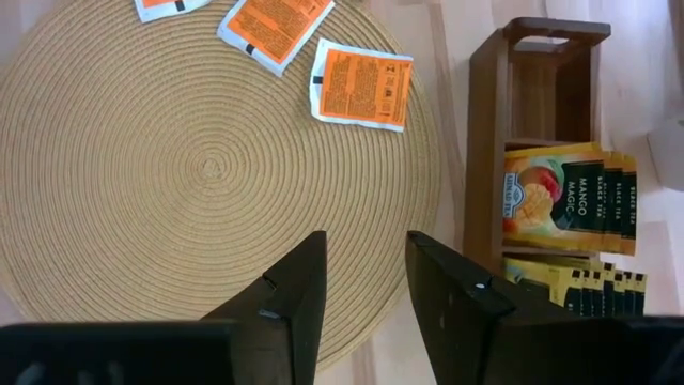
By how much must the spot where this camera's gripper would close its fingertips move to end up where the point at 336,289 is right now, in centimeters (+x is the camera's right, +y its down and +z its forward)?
(-1.3, 6.2, 17.0)

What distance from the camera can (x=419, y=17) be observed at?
29.7 cm

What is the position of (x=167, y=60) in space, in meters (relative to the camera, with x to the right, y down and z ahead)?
(-0.143, -0.107, 0.285)

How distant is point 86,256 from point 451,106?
32.2 centimetres

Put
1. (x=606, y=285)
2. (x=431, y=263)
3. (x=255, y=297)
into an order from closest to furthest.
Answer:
(x=255, y=297), (x=431, y=263), (x=606, y=285)

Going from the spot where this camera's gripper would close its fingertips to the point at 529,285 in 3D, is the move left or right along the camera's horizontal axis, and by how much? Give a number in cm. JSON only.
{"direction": "right", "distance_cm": 11.4}

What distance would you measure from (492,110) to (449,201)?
7.9 centimetres

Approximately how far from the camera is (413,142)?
0.290m

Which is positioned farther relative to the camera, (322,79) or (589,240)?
(322,79)

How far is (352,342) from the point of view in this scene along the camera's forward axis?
27.7 centimetres

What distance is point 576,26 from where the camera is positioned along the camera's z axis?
0.236 m

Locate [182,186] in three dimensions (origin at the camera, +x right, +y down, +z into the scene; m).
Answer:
(-0.127, -0.002, 0.279)

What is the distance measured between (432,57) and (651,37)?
0.200m

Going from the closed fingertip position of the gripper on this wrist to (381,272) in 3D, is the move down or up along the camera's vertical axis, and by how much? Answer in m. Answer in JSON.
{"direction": "down", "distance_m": 0.048}

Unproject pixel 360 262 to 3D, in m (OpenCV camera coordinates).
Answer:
(0.017, 0.059, 0.282)

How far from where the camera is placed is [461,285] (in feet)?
0.234

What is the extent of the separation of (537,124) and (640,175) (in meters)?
0.105

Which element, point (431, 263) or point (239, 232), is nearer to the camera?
point (431, 263)

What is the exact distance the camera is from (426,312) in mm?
90

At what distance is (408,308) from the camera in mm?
282

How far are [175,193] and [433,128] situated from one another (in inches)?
8.57

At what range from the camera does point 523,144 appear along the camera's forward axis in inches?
9.77

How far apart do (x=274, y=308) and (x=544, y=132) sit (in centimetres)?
30.1

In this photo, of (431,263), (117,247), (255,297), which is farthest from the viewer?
(117,247)

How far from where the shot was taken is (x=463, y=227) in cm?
28.8

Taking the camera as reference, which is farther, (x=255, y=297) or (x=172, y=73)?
(x=172, y=73)

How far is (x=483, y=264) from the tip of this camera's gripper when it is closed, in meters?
0.175
